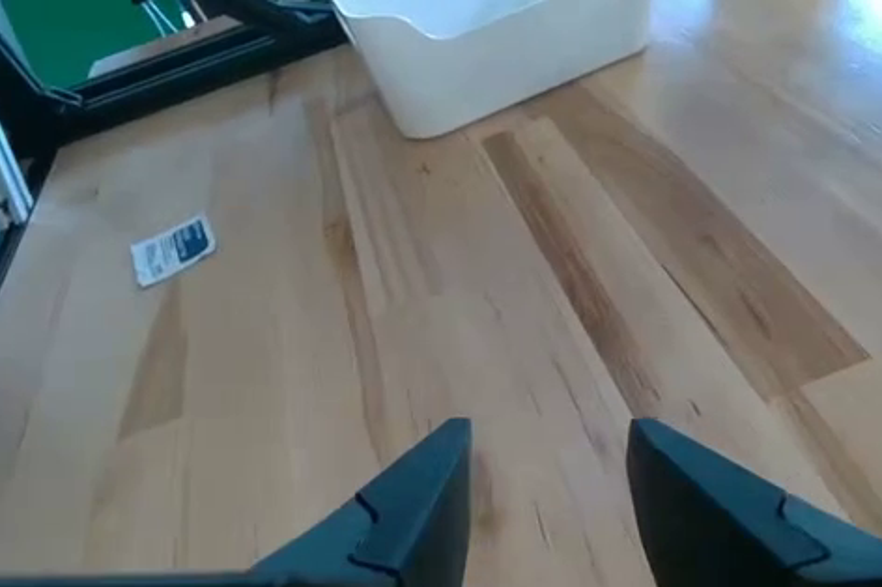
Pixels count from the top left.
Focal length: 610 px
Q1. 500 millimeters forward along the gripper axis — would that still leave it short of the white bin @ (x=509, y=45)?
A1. No.

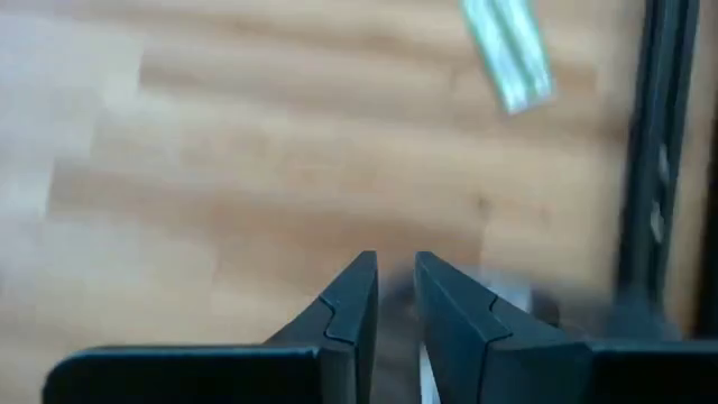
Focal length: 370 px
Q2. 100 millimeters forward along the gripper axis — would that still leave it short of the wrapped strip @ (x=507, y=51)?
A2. Yes.

